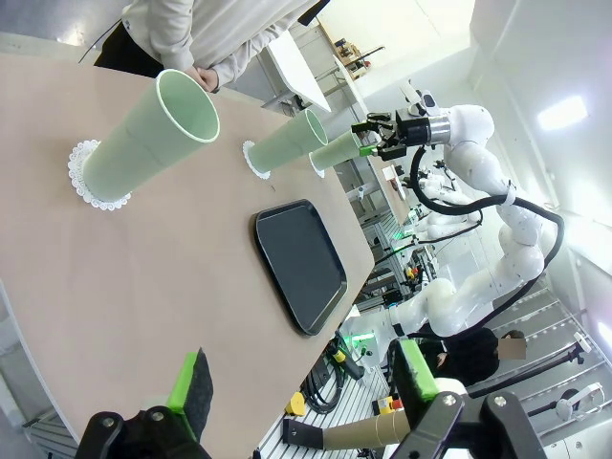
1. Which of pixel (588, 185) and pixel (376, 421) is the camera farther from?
pixel (588, 185)
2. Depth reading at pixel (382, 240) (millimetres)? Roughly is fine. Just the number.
2775
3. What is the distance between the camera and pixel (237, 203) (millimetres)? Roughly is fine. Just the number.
623
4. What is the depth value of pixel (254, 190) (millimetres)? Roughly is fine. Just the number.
696
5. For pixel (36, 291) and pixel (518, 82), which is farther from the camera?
pixel (518, 82)
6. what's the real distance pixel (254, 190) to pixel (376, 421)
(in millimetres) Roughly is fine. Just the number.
611
